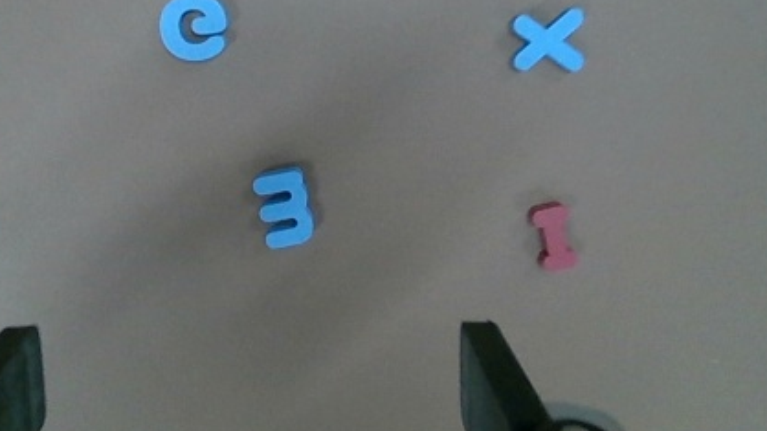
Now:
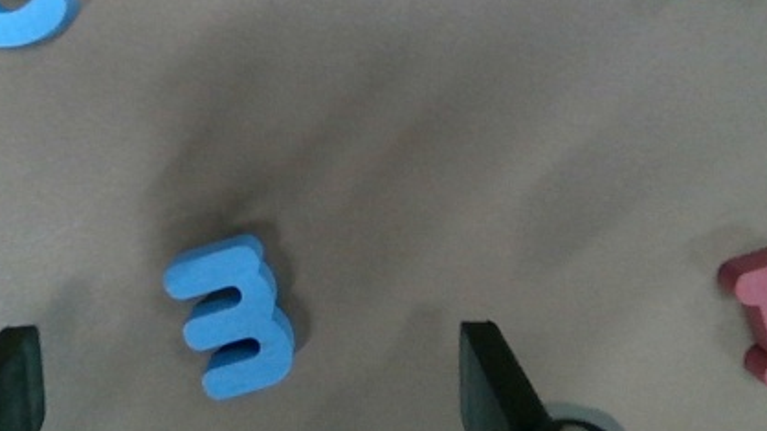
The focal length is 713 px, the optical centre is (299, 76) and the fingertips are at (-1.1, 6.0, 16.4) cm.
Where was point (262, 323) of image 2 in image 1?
[300, 211]
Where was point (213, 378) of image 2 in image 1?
[271, 237]
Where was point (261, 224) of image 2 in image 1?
[305, 162]
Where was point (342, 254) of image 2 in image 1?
[343, 182]
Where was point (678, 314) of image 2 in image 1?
[505, 231]
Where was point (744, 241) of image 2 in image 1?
[542, 197]
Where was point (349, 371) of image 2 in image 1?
[339, 242]
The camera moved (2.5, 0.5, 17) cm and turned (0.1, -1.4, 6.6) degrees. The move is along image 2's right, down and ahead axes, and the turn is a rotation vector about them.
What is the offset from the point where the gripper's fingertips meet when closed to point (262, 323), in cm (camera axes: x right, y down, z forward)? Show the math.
Match in image 1: (300, 211)
Lens distortion: small
Corrected for the turn = (300, 211) rotated by (-0.1, 1.4, -6.6) degrees = (333, 210)
Shift in y = 210 − 323 = -113 px
Pixels from centre = 210 − 76 = 134 px
Depth = (focal length × move down − pixels from centre × move ahead) / shift = (713 × 0.5 − 134 × 17) / (-113) = (356.5 − 2278) / (-113) = -1921.5 / (-113) = 17.0 cm
Right of the camera = (x − centre x) × depth / focal length = (262 − 299) × 17.0 / 713 = -0.9 cm
Down from the camera = (y − centre y) × depth / focal length = (323 − 76) × 17.0 / 713 = 5.9 cm
Offset = (right, down, depth) − fingertips = (-0.9, 5.9, 17.0) − (-1.1, 6.0, 16.4) = (0.2, -0.1, 0.6) cm
Is that point where the fingertips would close? maybe
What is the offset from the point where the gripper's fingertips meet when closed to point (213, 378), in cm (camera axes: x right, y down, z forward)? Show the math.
Match in image 1: (271, 237)
Lens distortion: small
Corrected for the turn = (271, 237) rotated by (-0.1, 1.4, -6.6) degrees = (307, 239)
Shift in y = 239 − 378 = -139 px
Pixels from centre = 239 − 76 = 163 px
Depth = (focal length × move down − pixels from centre × move ahead) / shift = (713 × 0.5 − 163 × 17) / (-139) = (356.5 − 2771) / (-139) = -2414.5 / (-139) = 17.4 cm
Right of the camera = (x − centre x) × depth / focal length = (213 − 299) × 17.4 / 713 = -2.1 cm
Down from the camera = (y − centre y) × depth / focal length = (378 − 76) × 17.4 / 713 = 7.4 cm
Offset = (right, down, depth) − fingertips = (-2.1, 7.4, 17.4) − (-1.1, 6.0, 16.4) = (-1.0, 1.4, 1.0) cm
Is that point where the fingertips would close? maybe
